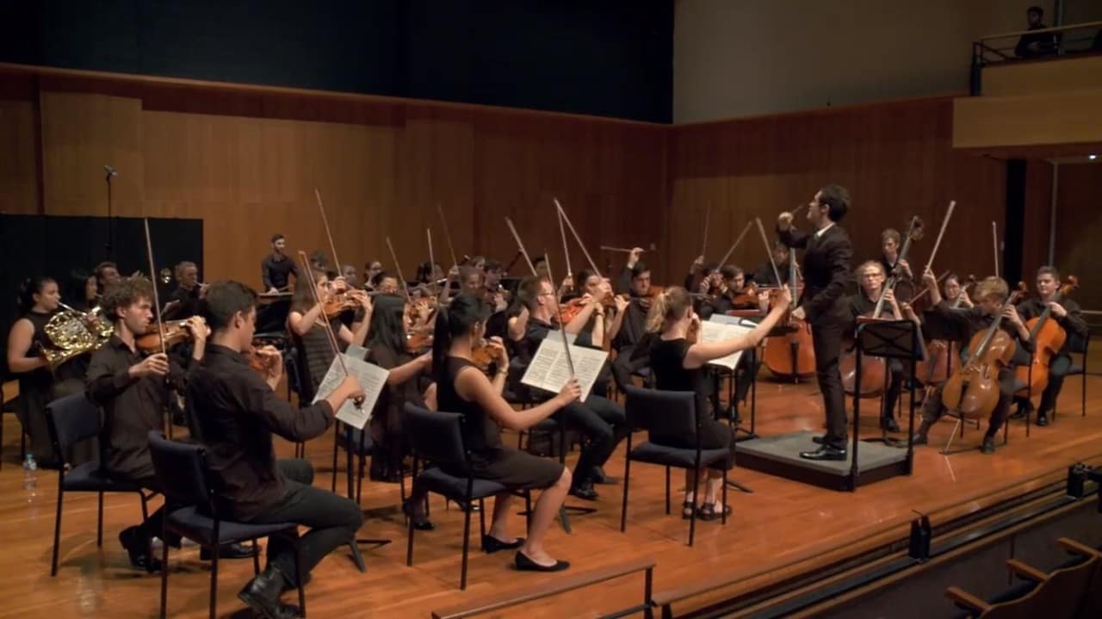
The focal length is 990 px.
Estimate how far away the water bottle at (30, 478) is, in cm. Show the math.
Opposite edges: (30, 454), (30, 497)
Actual size ≈ 27.2 cm
Size in the image = 497 − 454 = 43 px
Distance from the camera = focal length × actual size ÷ size in the image = 990 × 27.2 ÷ 43 = 626.2 cm
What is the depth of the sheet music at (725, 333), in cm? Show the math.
Opposite edges: (700, 325), (757, 325)
Actual size ≈ 30.7 cm
Size in the image = 757 − 700 = 57 px
Distance from the camera = focal length × actual size ÷ size in the image = 990 × 30.7 ÷ 57 = 533.2 cm
